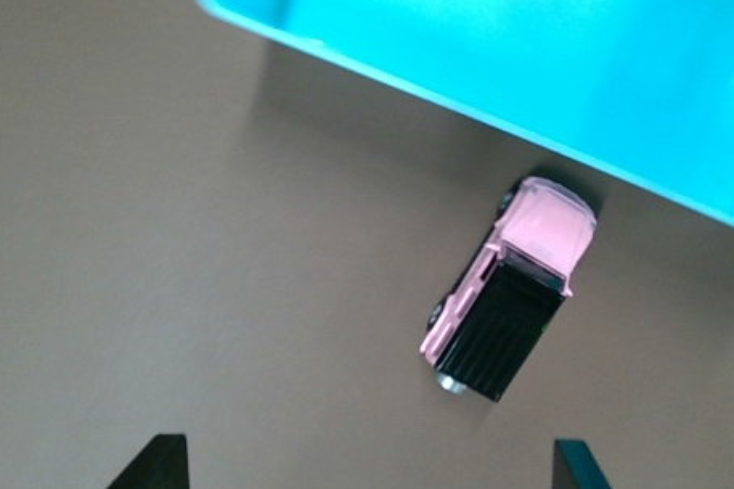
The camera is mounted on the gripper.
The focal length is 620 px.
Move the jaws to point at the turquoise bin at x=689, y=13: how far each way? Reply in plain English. The in-plane displacement between the gripper axis and the turquoise bin at x=689, y=13 amounts to 0.177 m right and 0.161 m up.
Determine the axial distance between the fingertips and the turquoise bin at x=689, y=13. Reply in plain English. The fingertips would draw level with the turquoise bin at x=689, y=13 after a forward move of 0.226 m.
